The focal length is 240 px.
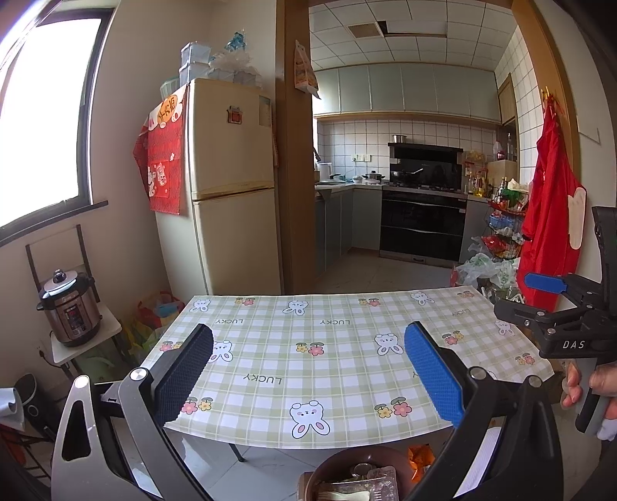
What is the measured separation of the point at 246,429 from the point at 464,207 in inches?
96.60

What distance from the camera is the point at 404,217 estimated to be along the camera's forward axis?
2.304 meters

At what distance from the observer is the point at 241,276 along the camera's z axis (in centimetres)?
108.5

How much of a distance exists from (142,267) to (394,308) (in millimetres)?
1356

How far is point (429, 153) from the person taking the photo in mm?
2302

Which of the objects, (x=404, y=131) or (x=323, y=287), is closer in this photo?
(x=323, y=287)

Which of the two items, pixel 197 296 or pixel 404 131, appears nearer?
pixel 197 296

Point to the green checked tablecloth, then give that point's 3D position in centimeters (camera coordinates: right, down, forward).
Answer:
[308,347], at (0.5, 25.3, 62.5)

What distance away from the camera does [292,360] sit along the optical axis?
57.7cm

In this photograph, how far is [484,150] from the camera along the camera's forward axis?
2.031 metres

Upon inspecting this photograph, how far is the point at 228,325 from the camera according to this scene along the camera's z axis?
0.723 meters

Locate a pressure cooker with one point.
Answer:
(71, 308)

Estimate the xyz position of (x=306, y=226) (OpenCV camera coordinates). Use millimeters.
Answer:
(-3, -185, 1454)

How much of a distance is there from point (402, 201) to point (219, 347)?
2.211m

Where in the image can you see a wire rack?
[505,227]

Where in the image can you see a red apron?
(547, 216)

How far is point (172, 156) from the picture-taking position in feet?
2.717

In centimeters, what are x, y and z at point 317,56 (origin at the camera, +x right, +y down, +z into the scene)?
(12.2, -221.5, 194.0)

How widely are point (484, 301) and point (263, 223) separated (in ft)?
3.541

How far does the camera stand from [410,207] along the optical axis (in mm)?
2238

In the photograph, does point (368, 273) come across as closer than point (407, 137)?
Yes

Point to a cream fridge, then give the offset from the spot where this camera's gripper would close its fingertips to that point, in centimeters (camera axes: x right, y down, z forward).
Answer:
(231, 184), offset (-31.5, -33.5, 80.4)
